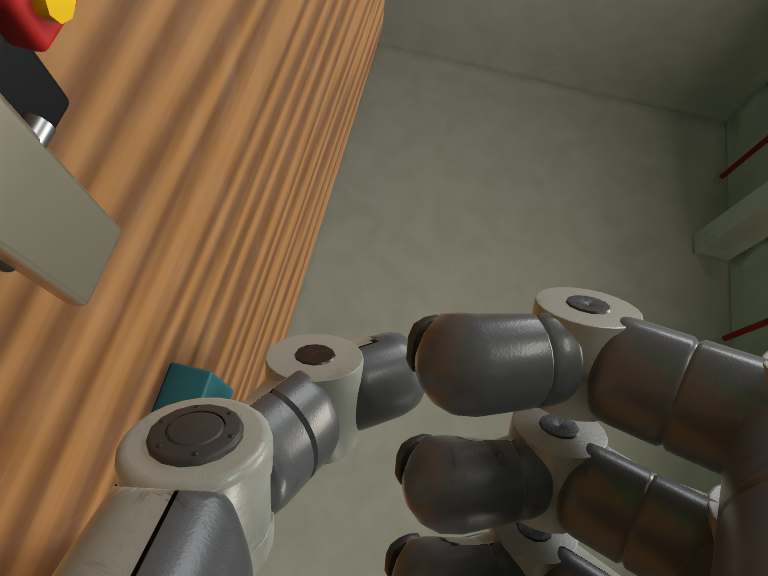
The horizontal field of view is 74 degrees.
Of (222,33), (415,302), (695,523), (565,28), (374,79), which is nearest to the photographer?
(695,523)

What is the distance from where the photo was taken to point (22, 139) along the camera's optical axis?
0.484 feet

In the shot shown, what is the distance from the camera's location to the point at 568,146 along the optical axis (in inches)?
242.35

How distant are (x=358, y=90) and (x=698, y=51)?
6135mm

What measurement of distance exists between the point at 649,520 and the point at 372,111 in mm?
6430

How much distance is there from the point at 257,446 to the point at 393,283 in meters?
5.273

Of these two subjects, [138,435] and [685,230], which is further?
[685,230]

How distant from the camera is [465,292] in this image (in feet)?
17.673

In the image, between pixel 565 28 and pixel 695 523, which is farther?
pixel 565 28

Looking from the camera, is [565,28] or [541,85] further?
[541,85]

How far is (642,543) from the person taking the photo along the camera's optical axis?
98 millimetres

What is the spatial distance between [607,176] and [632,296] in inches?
59.29

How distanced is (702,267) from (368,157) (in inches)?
154.91

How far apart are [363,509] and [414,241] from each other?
2.722m

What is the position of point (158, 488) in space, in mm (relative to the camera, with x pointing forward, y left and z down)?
(87, 38, 34)

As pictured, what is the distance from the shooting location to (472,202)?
5787 millimetres

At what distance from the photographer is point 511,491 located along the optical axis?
0.106 meters

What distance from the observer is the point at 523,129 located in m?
6.203

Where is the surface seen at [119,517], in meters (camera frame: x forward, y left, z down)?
(0.080, 0.041, 0.036)

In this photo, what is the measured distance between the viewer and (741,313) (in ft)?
17.370

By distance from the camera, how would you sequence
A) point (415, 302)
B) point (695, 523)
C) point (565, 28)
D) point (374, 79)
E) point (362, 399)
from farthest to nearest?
point (374, 79) → point (565, 28) → point (415, 302) → point (362, 399) → point (695, 523)

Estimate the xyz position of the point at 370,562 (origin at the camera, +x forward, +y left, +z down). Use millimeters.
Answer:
(4423, 117, 2372)

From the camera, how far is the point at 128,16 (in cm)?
27.4
